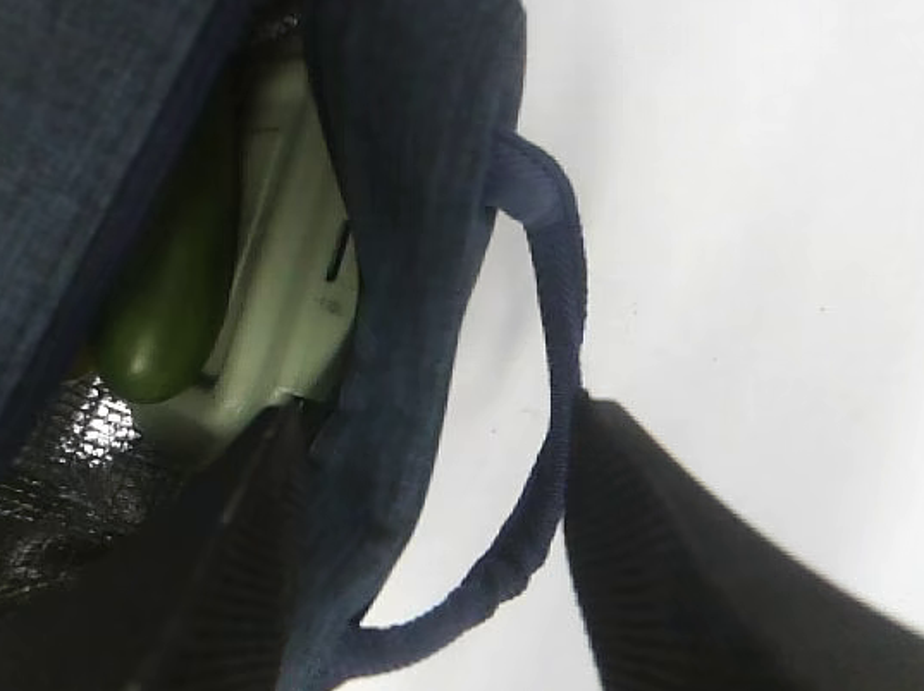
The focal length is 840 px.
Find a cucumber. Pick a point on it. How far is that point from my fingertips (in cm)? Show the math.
Where the fingertips would meet: pixel (439, 461), depth ≈ 12.1 cm
Cucumber: pixel (162, 315), depth ≈ 23.1 cm
Forward = object depth − fingertip depth = 23.1 − 12.1 = 11.0 cm
Right of the fingertips ≈ -7.7 cm
Down from the fingertips ≈ -1.7 cm
Distance = √(forward² + right² + down²) = √(11.0² + (-7.7)² + (-1.7)²) = 13.5 cm
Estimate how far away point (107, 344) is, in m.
0.23
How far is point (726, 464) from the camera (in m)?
0.39
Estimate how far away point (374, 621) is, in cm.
35.8
